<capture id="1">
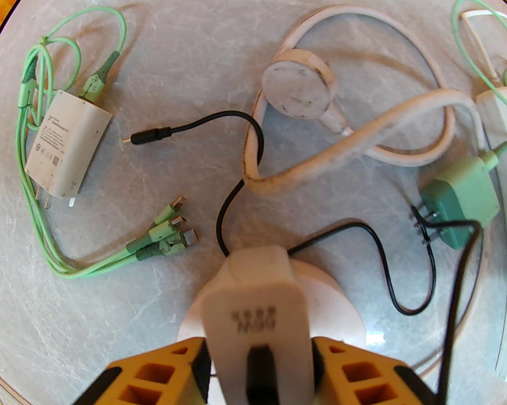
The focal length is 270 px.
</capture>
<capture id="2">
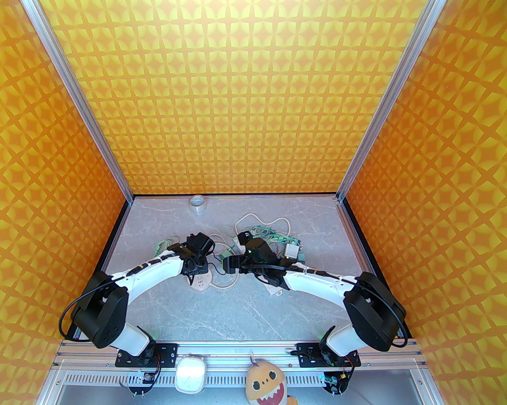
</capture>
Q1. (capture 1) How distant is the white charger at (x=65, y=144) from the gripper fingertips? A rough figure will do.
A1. 13 cm

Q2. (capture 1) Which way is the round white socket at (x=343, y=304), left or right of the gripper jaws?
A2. right

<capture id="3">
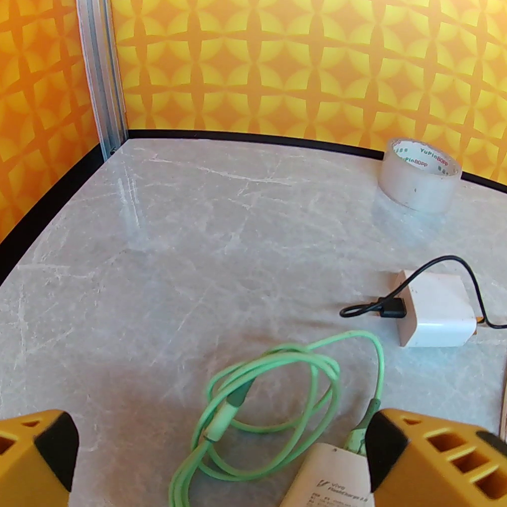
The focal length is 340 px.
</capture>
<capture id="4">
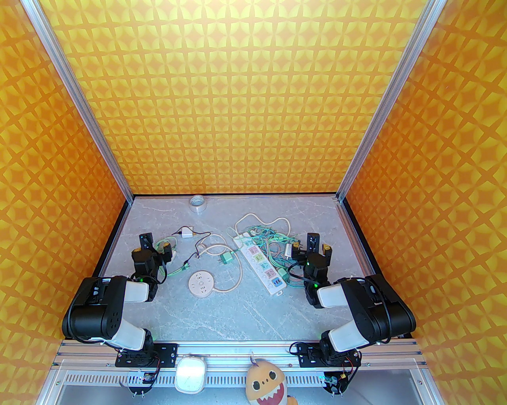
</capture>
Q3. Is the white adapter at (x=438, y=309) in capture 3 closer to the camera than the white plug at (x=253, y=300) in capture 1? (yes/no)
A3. no

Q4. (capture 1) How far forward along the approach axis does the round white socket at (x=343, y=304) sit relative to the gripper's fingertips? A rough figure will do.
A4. 2 cm

